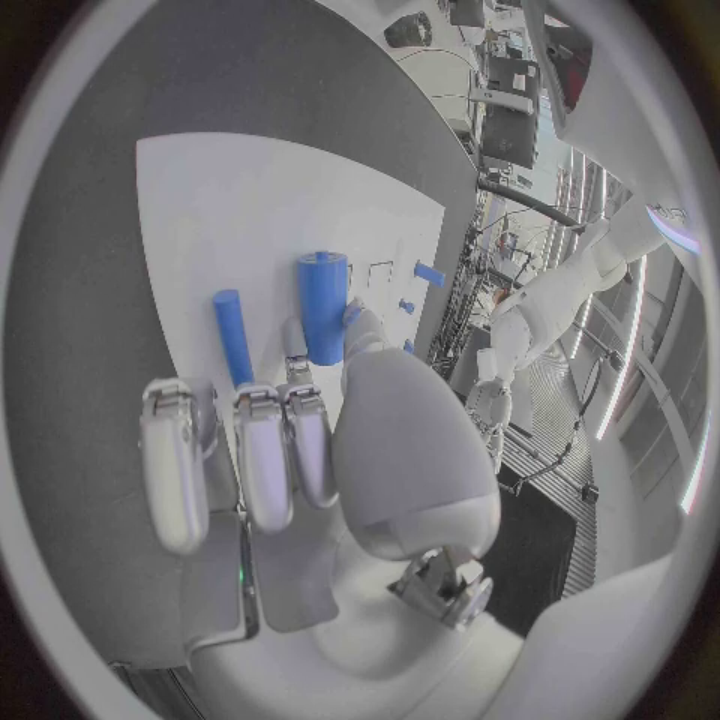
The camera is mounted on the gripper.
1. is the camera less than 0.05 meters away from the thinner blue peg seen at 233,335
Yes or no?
no
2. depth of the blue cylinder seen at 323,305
about 0.123 meters
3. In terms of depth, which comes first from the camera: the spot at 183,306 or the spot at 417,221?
the spot at 183,306
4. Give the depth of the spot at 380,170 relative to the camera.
about 0.152 meters
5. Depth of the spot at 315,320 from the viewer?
about 0.128 meters
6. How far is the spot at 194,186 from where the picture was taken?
about 0.062 meters
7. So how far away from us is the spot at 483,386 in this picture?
about 0.374 meters
